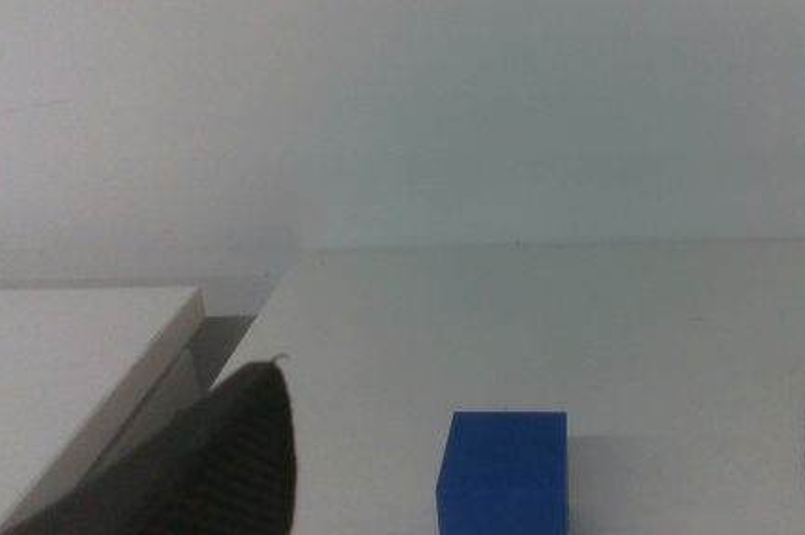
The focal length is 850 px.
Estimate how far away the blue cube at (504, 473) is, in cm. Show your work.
Actual span ≈ 5.2 cm
Edges: (440, 473), (568, 473)
Span in the image = 568 - 440 = 128 px
Depth = focal length · actual span / span in the image = 850 · 5.2 / 128 = 34.5 cm
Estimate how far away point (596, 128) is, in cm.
62.5
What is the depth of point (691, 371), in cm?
49.4
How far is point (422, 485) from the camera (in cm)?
41.4
